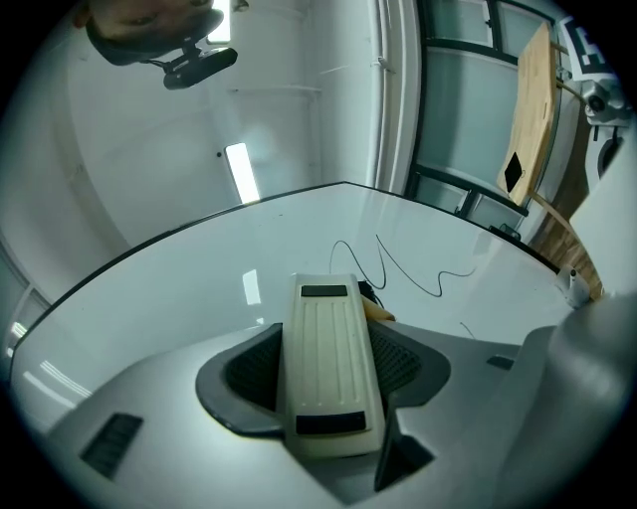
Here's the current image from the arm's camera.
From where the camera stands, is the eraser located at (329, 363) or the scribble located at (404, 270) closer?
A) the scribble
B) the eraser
B
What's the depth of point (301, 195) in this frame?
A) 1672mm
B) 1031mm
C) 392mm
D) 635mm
C
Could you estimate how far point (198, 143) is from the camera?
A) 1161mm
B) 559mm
A
